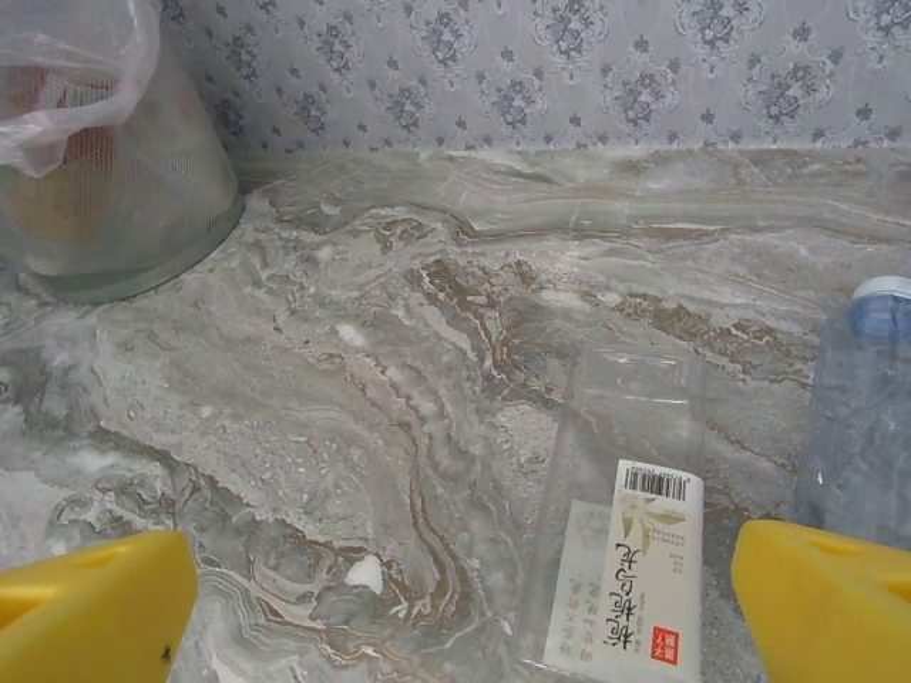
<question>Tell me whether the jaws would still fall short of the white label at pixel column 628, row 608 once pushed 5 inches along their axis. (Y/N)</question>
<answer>N</answer>
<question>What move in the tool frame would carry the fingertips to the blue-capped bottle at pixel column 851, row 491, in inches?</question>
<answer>In the end effector's own frame, reaching the blue-capped bottle at pixel column 851, row 491 takes a move of 7.5 inches right, 4.2 inches down and 5.5 inches forward.</answer>
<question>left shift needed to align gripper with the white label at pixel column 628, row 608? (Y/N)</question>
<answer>N</answer>
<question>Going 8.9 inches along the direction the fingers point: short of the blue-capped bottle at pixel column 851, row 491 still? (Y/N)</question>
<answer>N</answer>
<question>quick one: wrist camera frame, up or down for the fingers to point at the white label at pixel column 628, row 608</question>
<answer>It has to go down to point at the white label at pixel column 628, row 608.</answer>
